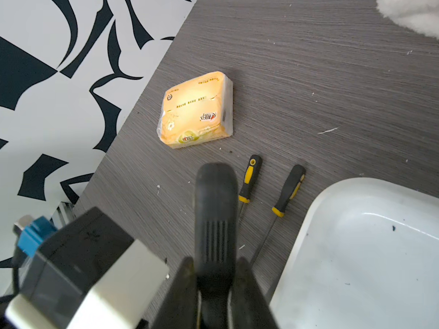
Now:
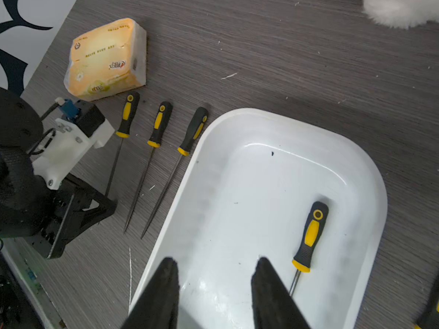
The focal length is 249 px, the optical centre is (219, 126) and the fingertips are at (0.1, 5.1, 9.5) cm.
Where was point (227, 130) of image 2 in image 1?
[338, 202]
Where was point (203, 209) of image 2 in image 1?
[305, 286]
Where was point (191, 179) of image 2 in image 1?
[300, 255]
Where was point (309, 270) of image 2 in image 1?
out of view
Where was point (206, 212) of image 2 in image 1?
[308, 289]
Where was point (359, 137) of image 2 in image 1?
out of view
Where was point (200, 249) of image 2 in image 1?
out of view
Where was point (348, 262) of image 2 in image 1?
out of view
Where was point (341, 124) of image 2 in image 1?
out of view
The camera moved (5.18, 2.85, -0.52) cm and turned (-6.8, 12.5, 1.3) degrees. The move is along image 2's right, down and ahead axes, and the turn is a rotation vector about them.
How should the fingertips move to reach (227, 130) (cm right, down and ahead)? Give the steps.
Same point in image 1: (338, 202)
Lens distortion: small
Without the rotation = (338, 202) rotated by (6.8, -12.5, -1.3) degrees = (276, 164)
Shift in x = 276 - 227 = 49 px
Pixels from centre = 276 - 219 = 57 px
Depth = (focal length · move right - pixels from centre · move ahead) / shift = (249 · 5.18 - 57 · (-0.52)) / 49 = (1289.82 - (-29.64)) / 49 = 1319.46 / 49 = 26.9 cm
Right of the camera = (x - centre x) · depth / focal length = (227 - 219) · 26.9 / 249 = 0.9 cm
Down from the camera = (y - centre y) · depth / focal length = (130 - 126) · 26.9 / 249 = 0.4 cm
From the fingertips = (right, down, depth) - fingertips = (0.9, 0.4, 26.9) - (0.1, 5.1, 9.5) = (0.8, -4.7, 17.4) cm
Between the fingers? no
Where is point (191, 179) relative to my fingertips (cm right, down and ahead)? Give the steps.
Same point in image 1: (300, 255)
Lens distortion: small
Without the rotation = (300, 255) rotated by (6.8, -12.5, -1.3) degrees = (243, 214)
Shift in x = 243 - 191 = 52 px
Pixels from centre = 243 - 219 = 24 px
Depth = (focal length · move right - pixels from centre · move ahead) / shift = (249 · 5.18 - 24 · (-0.52)) / 52 = (1289.82 - (-12.48)) / 52 = 1302.3 / 52 = 25.0 cm
Right of the camera ≈ -2.8 cm
Down from the camera ≈ 4.9 cm
From the fingertips = (right, down, depth) - fingertips = (-2.8, 4.9, 25.0) - (0.1, 5.1, 9.5) = (-2.9, -0.2, 15.5) cm
Between the fingers? no
